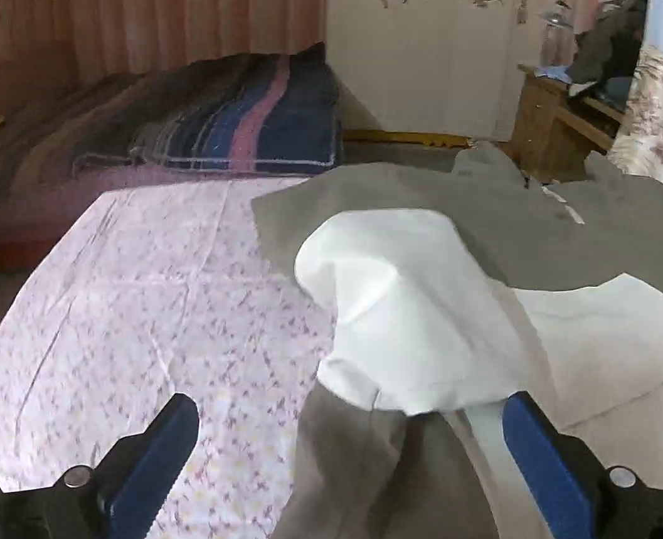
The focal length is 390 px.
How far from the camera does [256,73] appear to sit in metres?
2.005

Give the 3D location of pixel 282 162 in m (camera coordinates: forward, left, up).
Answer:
(1.155, 0.151, 0.329)

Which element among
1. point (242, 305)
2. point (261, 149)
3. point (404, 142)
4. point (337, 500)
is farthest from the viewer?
point (404, 142)

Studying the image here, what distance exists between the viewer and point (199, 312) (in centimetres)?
27.0

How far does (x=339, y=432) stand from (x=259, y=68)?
2.406 meters

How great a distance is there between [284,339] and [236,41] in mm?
3053

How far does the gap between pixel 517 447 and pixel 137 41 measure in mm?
3472

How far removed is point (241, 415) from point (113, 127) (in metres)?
1.524

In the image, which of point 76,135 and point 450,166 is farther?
point 450,166

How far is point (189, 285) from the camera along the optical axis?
29.3cm

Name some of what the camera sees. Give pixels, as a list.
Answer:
- large grey-and-white jacket (567, 240)

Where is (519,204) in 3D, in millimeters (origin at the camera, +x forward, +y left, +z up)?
(311, -164, 59)

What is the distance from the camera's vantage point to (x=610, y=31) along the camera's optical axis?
107.1cm

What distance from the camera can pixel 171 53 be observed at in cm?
258.6

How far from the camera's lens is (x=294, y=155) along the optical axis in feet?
3.790

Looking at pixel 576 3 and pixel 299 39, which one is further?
pixel 299 39

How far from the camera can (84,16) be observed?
222.8cm

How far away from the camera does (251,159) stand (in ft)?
3.780
